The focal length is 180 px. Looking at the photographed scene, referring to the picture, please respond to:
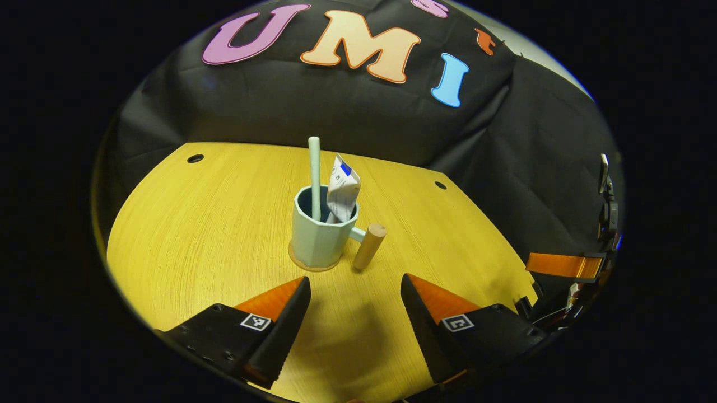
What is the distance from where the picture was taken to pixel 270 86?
0.35 metres

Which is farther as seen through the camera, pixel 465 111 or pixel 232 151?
pixel 465 111

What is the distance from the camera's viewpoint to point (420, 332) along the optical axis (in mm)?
80

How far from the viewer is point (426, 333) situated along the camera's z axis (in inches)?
2.83

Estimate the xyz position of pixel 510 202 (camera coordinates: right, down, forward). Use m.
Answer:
(0.732, -0.029, 0.641)

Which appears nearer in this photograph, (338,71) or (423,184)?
(338,71)

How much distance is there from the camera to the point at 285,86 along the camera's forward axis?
36.6cm

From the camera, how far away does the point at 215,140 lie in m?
0.41

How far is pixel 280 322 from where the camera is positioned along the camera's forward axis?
0.07 meters

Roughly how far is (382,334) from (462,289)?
0.19 metres

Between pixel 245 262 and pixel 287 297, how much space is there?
14.6 centimetres

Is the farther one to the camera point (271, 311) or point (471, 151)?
point (471, 151)

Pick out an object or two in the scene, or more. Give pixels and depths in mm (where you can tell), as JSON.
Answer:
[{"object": "pale green toothbrush", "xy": [314, 173]}, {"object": "white toothpaste tube", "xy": [343, 190], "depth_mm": 166}, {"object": "round coaster", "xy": [302, 265], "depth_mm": 227}, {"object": "wooden handle", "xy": [369, 246], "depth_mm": 195}, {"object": "pale green cup", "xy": [319, 238], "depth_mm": 183}, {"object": "wooden desktop", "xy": [213, 224], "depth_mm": 221}]

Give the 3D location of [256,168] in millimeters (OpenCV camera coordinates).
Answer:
(-251, -108, 380)

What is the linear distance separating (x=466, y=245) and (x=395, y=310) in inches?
11.30

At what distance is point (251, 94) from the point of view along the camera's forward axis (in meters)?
0.35

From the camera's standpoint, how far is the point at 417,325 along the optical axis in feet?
0.29

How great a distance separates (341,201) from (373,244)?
0.212 feet
